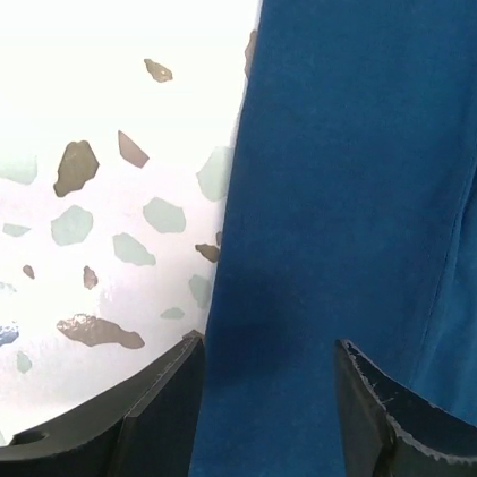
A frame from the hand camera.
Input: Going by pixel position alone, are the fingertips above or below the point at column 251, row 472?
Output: above
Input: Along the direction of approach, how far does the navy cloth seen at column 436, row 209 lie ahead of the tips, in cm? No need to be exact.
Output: 6
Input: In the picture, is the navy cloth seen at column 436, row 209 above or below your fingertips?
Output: above
